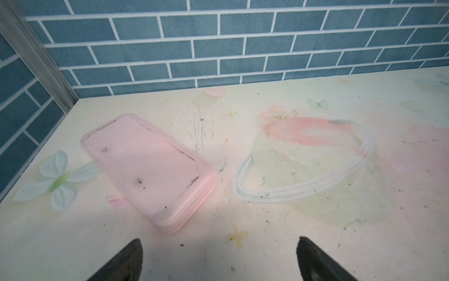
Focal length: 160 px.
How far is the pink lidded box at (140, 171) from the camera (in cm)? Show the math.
True size ≈ 9.3 cm
Edge pixels: (122, 194), (169, 136)
Size in the image = sqrt((169 - 122)^2 + (194 - 136)^2) = 75 px
Distance = focal length * true size / size in the image = 160 * 9.3 / 75 = 19.8 cm
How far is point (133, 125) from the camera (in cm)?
25.4
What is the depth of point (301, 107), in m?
0.336
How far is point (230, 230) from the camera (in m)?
0.180
